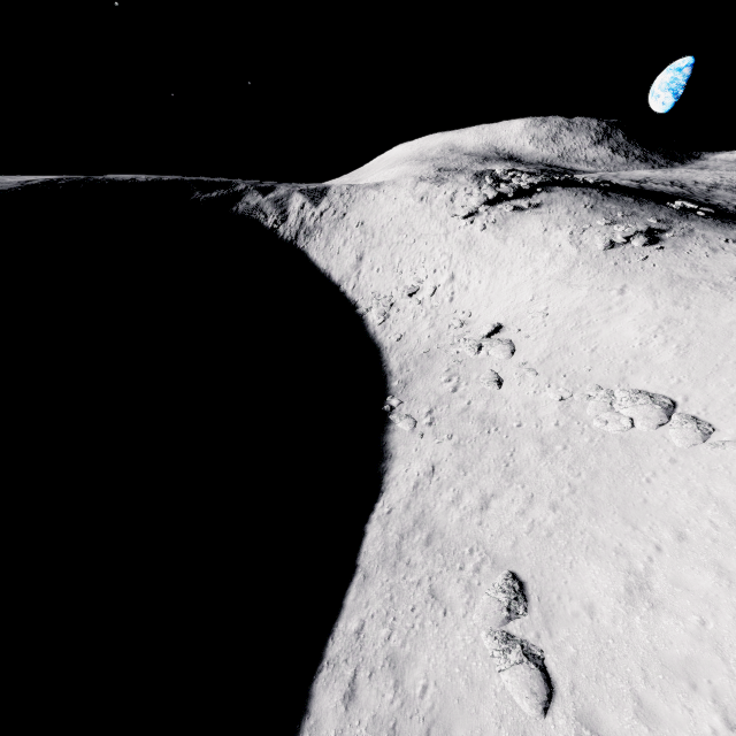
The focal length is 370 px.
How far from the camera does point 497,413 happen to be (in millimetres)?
18453

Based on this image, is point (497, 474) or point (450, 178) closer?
point (497, 474)

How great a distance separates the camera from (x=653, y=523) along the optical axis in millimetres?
10812

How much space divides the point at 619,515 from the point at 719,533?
225cm

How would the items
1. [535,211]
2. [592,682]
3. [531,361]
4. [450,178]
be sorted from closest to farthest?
1. [592,682]
2. [531,361]
3. [535,211]
4. [450,178]

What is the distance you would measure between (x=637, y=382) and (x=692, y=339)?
12.9 ft

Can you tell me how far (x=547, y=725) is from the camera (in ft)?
24.0

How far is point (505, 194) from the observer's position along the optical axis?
36.1m

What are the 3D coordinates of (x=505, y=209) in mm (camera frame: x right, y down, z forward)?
(12650, -14556, 33875)

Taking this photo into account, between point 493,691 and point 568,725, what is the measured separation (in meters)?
1.45

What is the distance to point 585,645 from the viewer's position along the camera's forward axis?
27.9ft

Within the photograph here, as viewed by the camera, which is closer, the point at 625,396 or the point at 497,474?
the point at 497,474

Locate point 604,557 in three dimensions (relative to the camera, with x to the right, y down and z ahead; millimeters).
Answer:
(6648, 5321, 10352)

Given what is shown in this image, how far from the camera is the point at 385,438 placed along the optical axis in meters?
19.2

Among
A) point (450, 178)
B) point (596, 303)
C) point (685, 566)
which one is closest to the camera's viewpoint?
point (685, 566)

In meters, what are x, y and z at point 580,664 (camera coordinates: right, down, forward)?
(4.72, 6.59, 8.19)

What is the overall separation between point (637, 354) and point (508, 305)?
9.46 m

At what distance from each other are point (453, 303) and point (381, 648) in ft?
78.5

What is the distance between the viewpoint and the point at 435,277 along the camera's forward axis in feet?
104

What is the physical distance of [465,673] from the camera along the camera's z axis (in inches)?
336

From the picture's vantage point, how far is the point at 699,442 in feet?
41.7

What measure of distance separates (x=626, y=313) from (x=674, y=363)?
5589mm

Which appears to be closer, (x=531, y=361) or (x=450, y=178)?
(x=531, y=361)
